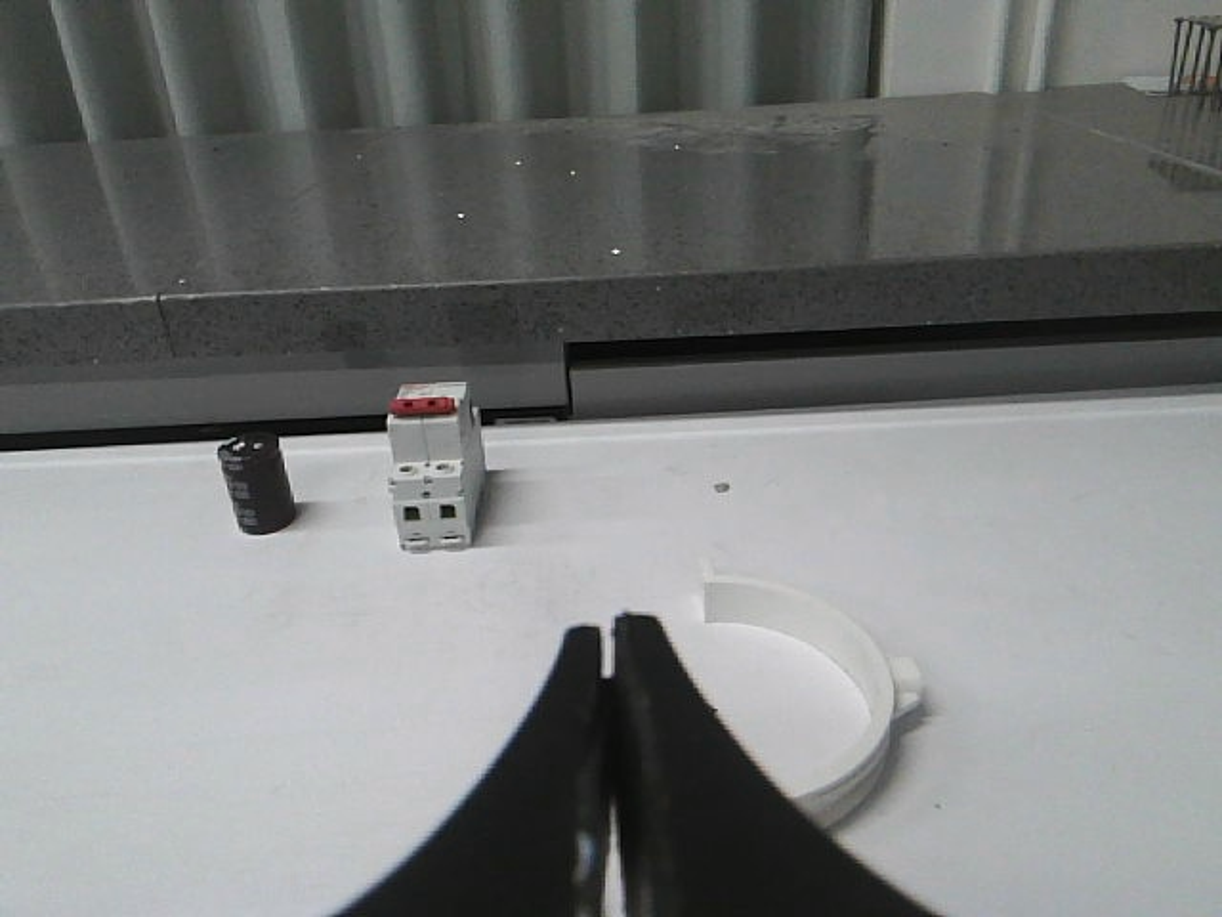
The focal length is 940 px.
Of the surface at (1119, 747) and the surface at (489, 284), the surface at (1119, 747) is lower.
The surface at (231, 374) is 4.4 cm above the table.
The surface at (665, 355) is 3.6 cm above the table.
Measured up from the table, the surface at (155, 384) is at 4.0 cm.
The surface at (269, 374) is 4.3 cm above the table.
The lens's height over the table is 26.3 cm.
